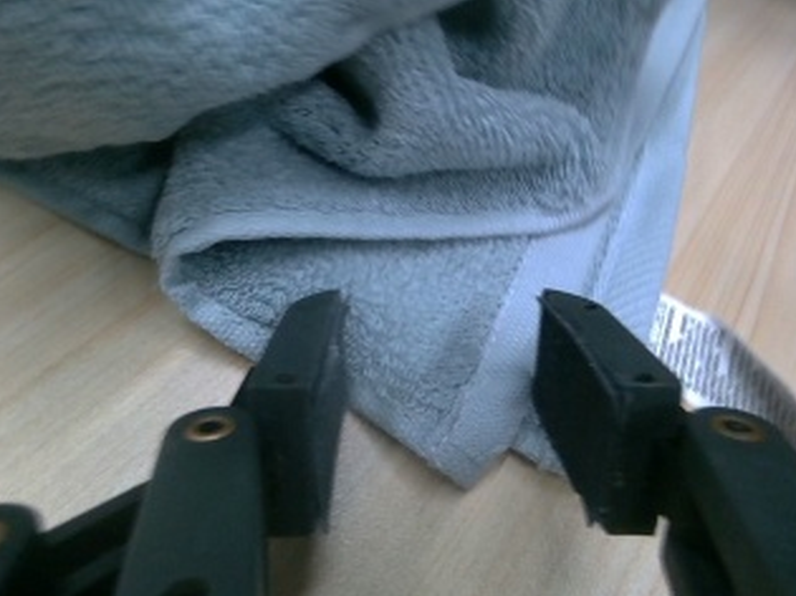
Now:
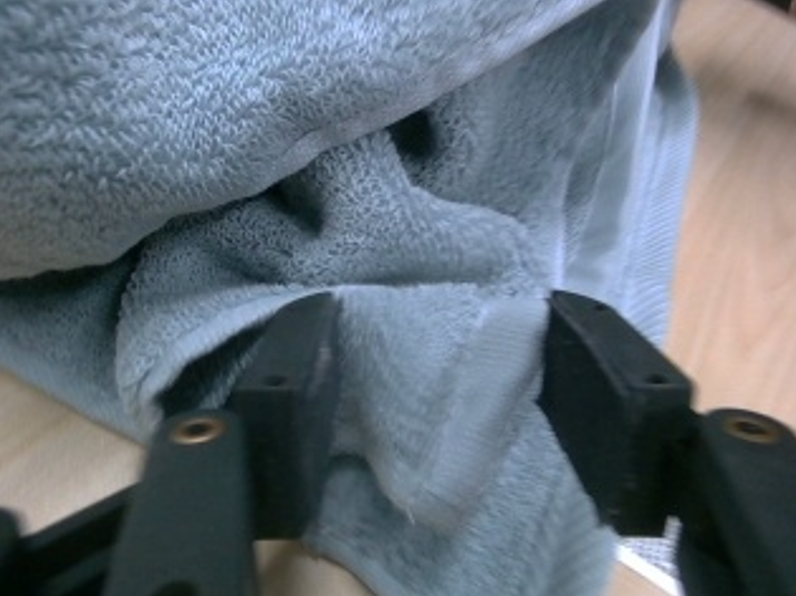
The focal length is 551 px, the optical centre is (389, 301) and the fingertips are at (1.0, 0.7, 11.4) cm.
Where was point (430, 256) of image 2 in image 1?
[475, 153]
